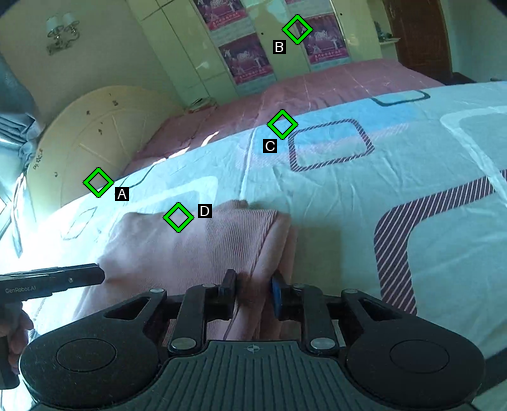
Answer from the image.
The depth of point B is 1604 mm.
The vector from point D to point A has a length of 1303 mm.
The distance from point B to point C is 2005 mm.
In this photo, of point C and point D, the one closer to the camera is point D.
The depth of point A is 1199 mm.
